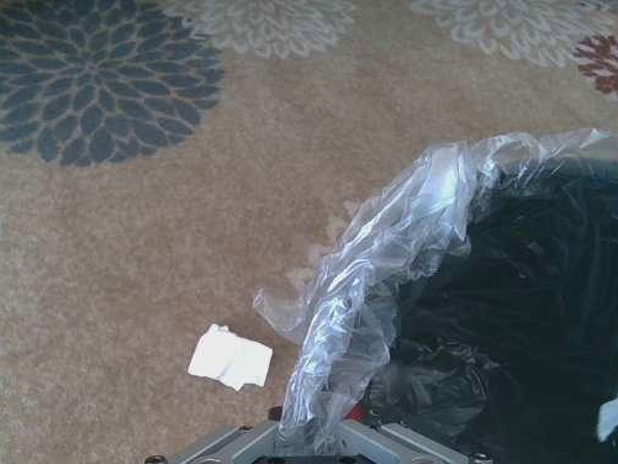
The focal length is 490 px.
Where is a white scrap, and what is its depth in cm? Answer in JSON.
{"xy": [230, 358], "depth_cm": 50.4}
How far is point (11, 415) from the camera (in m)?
0.453
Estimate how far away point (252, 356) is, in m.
0.509
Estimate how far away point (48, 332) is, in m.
0.496
